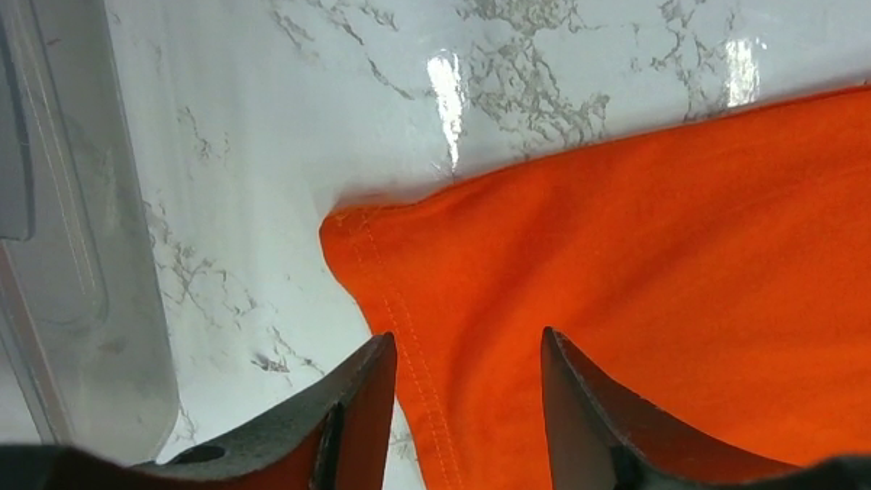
<question>is it lined up with the orange cloth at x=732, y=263 within 4 centimetres or not
Return a boolean.</question>
<answer>False</answer>
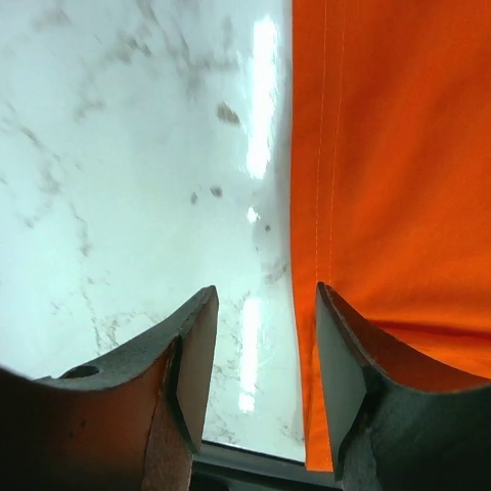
<question>is it lined up with the orange cloth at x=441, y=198 within 5 centimetres or not
Return a boolean.</question>
<answer>False</answer>
